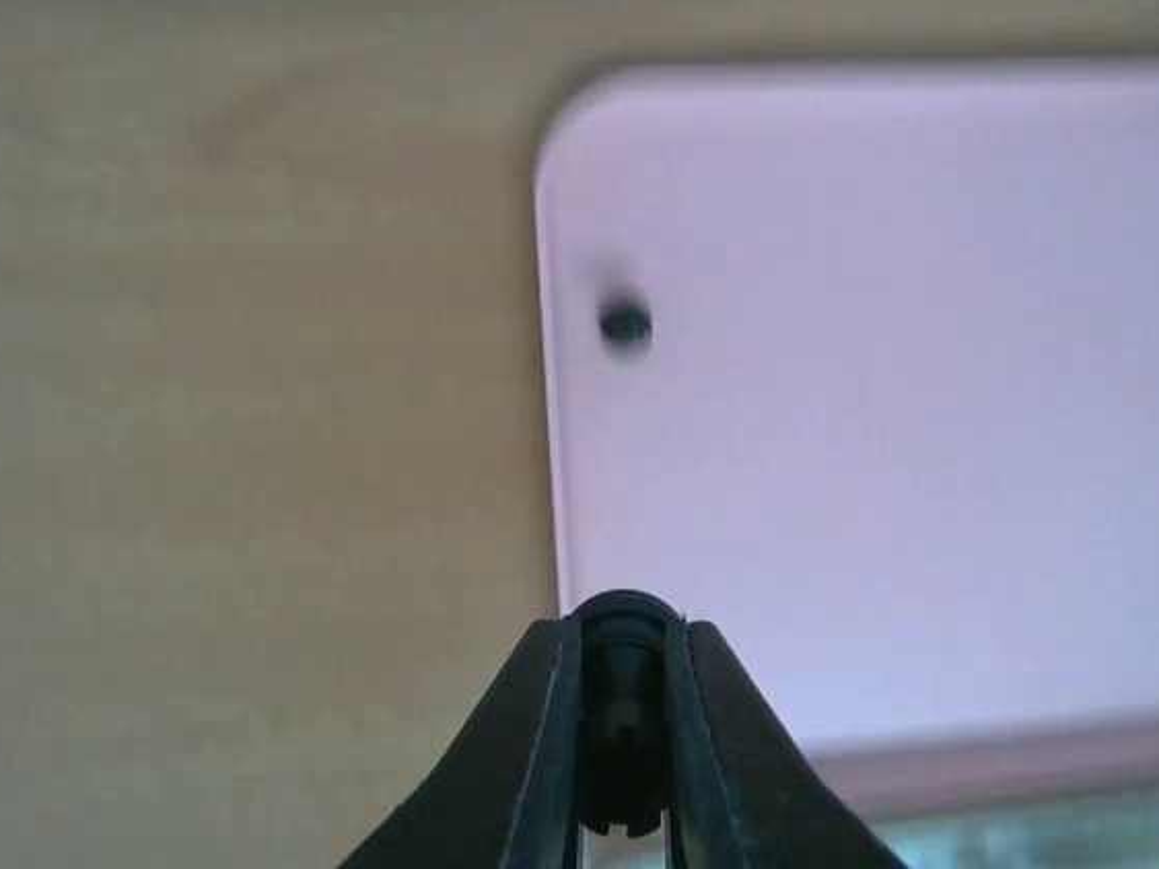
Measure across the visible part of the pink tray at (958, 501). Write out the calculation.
Physical size ≈ 22.5 cm
Edge pixels: (909, 65), (920, 813)
Apparent size = √((920 − 909)² + (813 − 65)²) = 748 px
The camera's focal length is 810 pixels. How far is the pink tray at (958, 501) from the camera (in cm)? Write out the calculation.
Depth = focal length × physical size ÷ apparent size = 810 × 22.5 ÷ 748 = 24.4 cm
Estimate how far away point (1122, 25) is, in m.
0.259
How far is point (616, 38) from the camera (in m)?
0.241
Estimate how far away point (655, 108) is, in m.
0.238
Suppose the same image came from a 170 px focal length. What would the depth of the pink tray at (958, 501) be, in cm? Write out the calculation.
Depth = focal length × physical size ÷ apparent size = 170 × 22.5 ÷ 748 = 5.1 cm
